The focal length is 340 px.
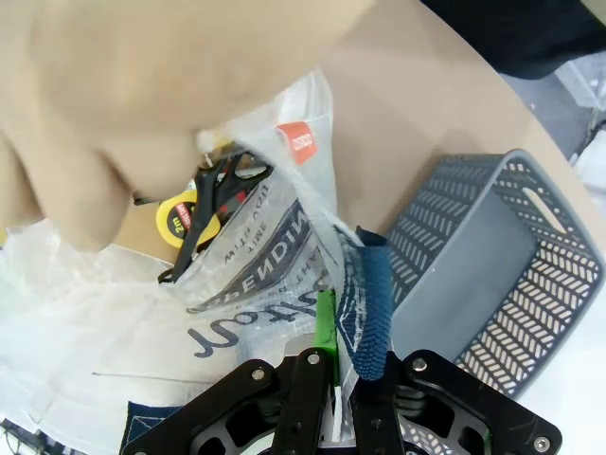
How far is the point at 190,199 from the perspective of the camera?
306 millimetres

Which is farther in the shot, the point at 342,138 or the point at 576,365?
the point at 576,365

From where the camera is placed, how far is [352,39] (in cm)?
32.0

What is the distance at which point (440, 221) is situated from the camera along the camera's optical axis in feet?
0.944

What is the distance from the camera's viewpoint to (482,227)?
392mm

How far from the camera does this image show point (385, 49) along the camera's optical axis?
326mm

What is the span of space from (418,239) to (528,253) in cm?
23.4

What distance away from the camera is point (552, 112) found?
4.325 feet

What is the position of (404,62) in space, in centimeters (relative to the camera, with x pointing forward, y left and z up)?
(33.1, -11.0, 18.8)

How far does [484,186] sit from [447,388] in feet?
0.703

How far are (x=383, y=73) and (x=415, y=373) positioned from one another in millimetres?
327

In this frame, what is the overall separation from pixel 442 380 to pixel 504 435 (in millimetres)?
26

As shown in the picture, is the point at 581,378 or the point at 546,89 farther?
the point at 546,89

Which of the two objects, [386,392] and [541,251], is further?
[541,251]

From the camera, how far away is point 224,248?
12.09 inches

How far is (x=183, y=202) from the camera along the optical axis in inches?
12.09

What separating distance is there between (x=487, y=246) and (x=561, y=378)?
0.399 metres

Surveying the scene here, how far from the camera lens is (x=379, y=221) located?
1.237 feet

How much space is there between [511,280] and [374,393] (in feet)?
1.413

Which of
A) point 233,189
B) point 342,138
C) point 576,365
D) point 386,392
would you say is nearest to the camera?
point 386,392

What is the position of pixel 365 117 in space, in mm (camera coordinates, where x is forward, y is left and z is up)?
(344, -65, 124)

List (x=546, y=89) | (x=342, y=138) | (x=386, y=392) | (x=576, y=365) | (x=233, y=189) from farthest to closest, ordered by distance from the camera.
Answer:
(x=546, y=89) → (x=576, y=365) → (x=342, y=138) → (x=233, y=189) → (x=386, y=392)

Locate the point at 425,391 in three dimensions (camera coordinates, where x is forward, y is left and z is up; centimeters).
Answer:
(8.6, -3.4, -4.4)
